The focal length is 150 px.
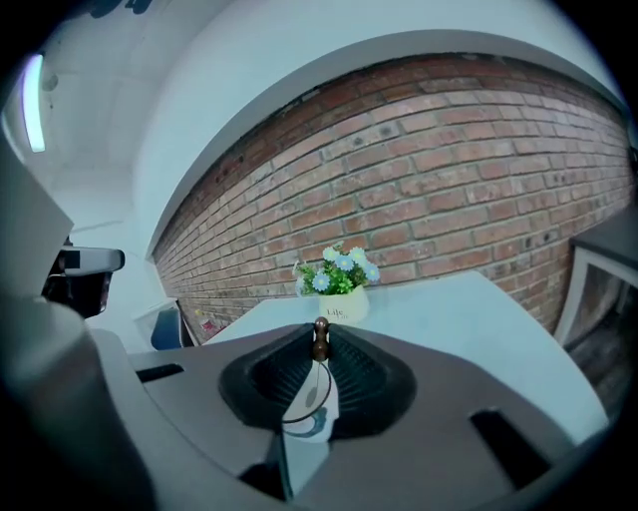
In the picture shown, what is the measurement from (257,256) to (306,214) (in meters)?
0.29

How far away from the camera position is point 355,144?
372 millimetres

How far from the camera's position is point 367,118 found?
1.105 feet

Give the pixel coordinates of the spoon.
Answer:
(321,338)

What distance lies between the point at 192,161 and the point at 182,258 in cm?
89.3

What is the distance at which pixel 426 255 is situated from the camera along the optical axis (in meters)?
0.37

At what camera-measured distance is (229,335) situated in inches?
17.19

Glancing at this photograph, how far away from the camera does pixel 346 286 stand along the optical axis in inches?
11.75

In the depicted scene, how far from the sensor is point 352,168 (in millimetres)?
394

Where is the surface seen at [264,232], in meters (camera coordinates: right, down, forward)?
(-0.217, -0.083, 0.566)

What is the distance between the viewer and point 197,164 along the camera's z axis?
0.49 meters

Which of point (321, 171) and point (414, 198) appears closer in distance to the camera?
point (414, 198)

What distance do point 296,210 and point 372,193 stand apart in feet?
0.81

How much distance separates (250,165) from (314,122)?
29.7cm

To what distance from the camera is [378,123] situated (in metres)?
0.33

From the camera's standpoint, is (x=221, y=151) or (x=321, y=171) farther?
(x=221, y=151)

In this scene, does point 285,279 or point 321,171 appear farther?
point 285,279

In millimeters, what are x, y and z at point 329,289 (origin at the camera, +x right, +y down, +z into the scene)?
(20, 79, 315)
